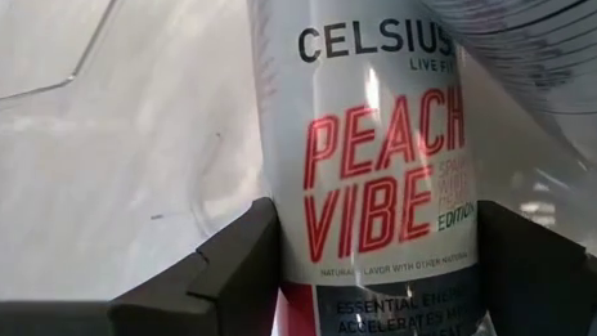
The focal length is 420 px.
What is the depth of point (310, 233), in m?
0.083
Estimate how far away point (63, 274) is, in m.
0.186
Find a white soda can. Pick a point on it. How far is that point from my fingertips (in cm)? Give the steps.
Where the fingertips would meet: at (385, 221), depth ≈ 11.0 cm
White soda can: at (367, 162), depth ≈ 8.0 cm
Ahead = object depth − fingertip depth = 8.0 − 11.0 = -3.0 cm
Right of the fingertips ≈ -0.6 cm
Down from the fingertips ≈ -1.6 cm
Straight-line distance = √(ahead² + right² + down²) = √((-3.0)² + (-0.6)² + (-1.6)²) = 3.5 cm
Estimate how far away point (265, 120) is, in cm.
9.3
